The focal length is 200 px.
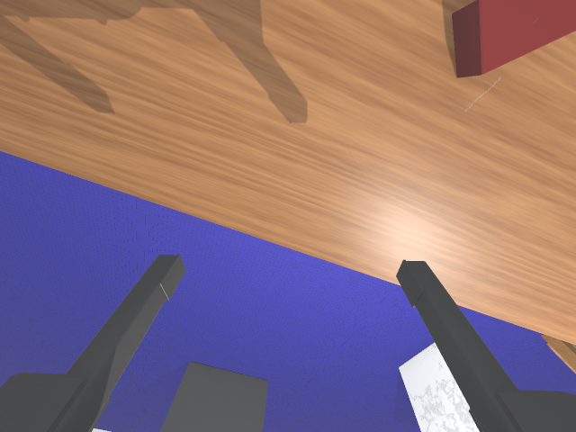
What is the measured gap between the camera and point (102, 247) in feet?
3.39

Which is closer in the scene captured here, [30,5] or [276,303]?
[30,5]

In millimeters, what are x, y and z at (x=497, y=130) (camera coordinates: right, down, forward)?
(130, -53, 127)

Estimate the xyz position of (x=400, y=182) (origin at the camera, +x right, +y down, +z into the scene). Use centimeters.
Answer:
(8.2, -2.4, 14.8)

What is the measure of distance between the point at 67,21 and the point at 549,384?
267.1 cm

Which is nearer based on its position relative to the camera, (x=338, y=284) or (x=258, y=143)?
(x=258, y=143)

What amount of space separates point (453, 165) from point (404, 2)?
98 mm

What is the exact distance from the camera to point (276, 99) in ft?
0.41

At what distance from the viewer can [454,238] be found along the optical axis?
0.553 ft

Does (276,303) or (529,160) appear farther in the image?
(276,303)

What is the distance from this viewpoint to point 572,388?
56.21 inches

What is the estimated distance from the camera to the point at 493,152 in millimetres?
134

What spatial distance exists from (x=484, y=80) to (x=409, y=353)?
1.70 m

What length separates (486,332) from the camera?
118.0 centimetres

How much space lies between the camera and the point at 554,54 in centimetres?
10.8

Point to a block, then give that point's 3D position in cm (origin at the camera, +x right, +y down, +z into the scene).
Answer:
(507,31), at (9.7, -8.2, 9.0)

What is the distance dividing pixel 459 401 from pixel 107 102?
1.68 meters

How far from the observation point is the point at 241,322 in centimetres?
128.4
